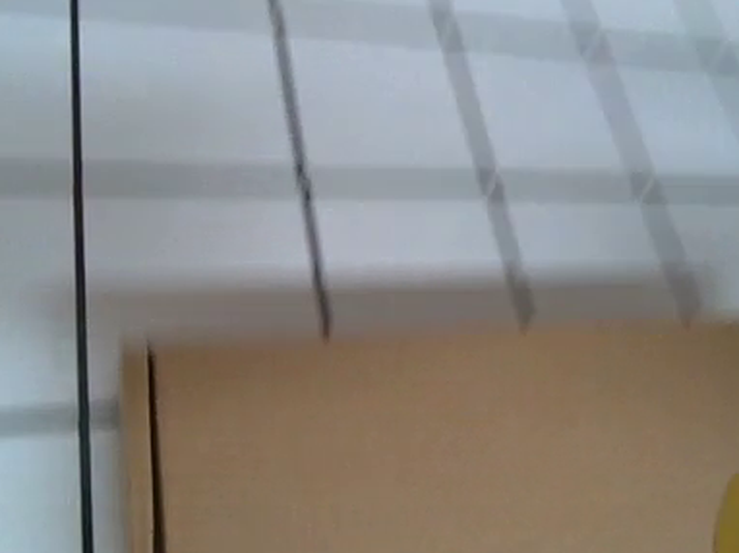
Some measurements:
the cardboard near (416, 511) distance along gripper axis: 5 in
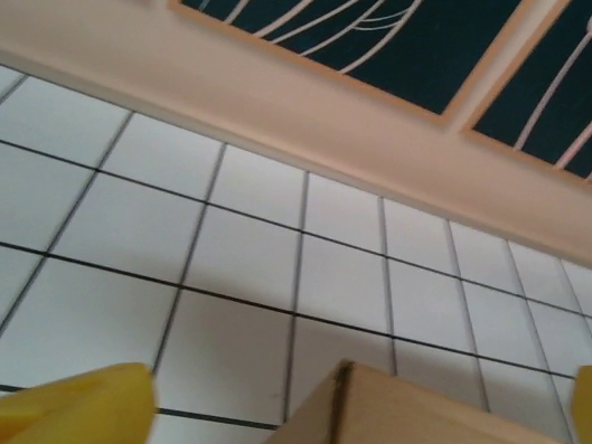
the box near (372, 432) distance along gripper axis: 2 in
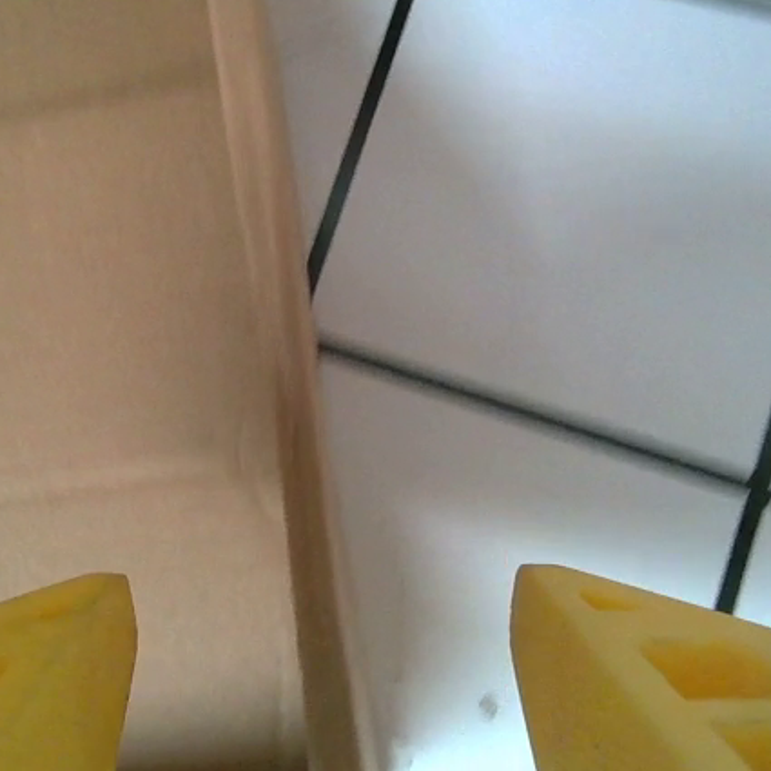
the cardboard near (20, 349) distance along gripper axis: 3 in
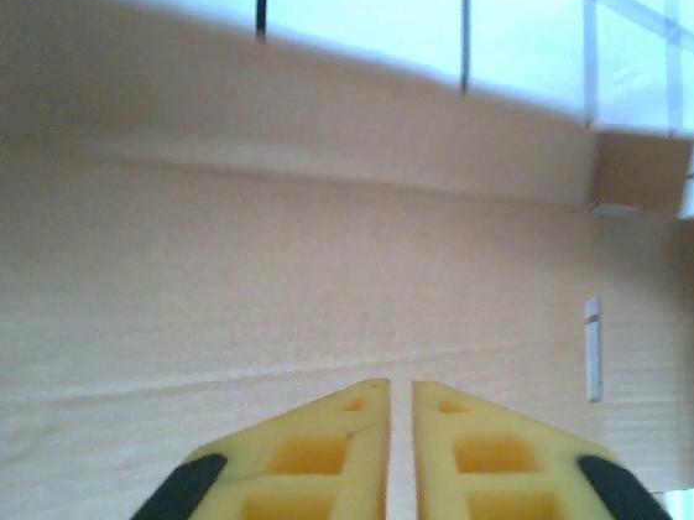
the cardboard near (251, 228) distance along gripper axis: 3 in
